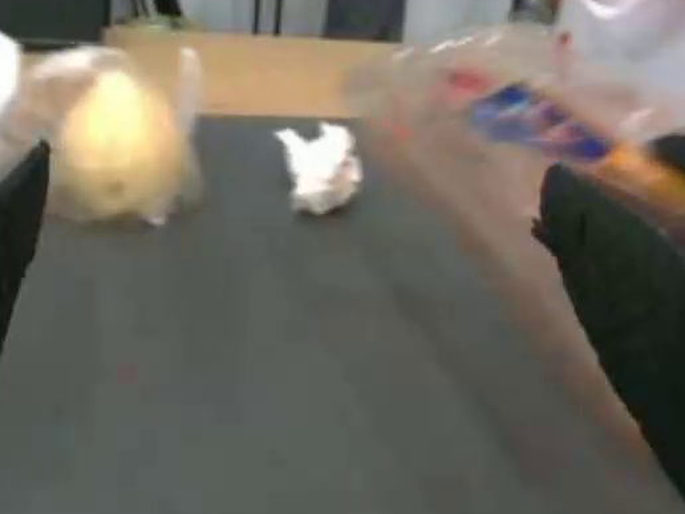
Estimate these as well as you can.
depth at the spot at pixel <353, 129> ... 51.9cm
farther from camera (the spot at pixel <607, 432> vs the spot at pixel <422, 247>) ... the spot at pixel <422, 247>
the spot at pixel <40, 425> range from camera ... 22.3cm
the spot at pixel <272, 229> range from camera ... 36.9cm
more distant of the spot at pixel <363, 383> / the spot at pixel <263, 490> ... the spot at pixel <363, 383>
the spot at pixel <263, 490> → the spot at pixel <40, 425> length ... 8.2cm
